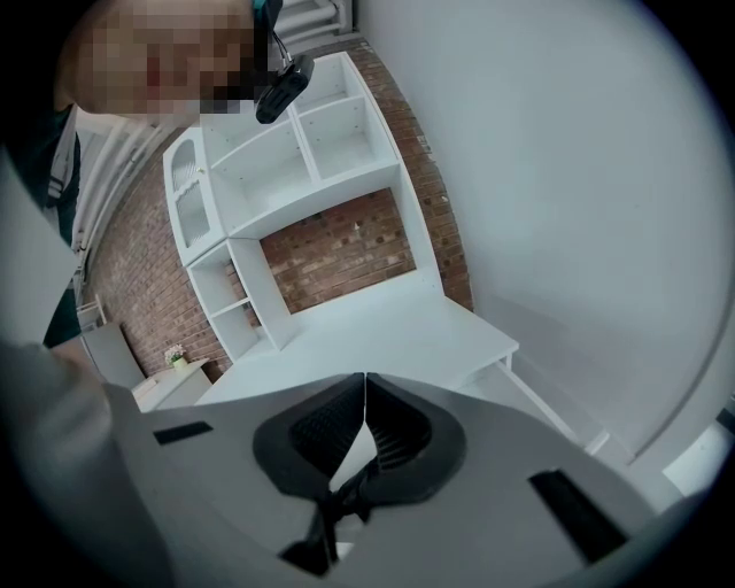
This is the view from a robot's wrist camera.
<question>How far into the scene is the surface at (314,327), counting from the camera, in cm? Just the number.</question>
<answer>77.1</answer>
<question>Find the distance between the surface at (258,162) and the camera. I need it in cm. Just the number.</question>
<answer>59.2</answer>
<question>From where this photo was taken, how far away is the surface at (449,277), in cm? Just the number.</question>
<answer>92.5</answer>
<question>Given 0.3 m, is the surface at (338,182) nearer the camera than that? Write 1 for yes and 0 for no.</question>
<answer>0</answer>
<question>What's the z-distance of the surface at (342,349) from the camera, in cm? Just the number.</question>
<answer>52.6</answer>
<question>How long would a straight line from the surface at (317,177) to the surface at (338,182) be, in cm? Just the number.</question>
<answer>7.4</answer>
